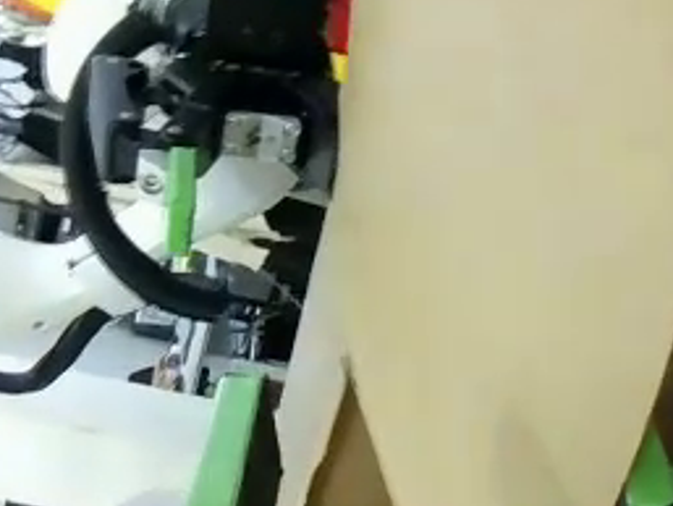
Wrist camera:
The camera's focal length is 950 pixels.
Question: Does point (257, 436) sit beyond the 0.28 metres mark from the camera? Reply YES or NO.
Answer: NO

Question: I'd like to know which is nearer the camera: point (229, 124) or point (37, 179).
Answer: Should be point (229, 124).

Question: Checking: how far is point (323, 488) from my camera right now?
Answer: 0.40 metres from the camera.

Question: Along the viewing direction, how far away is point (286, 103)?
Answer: 0.38 metres or so.

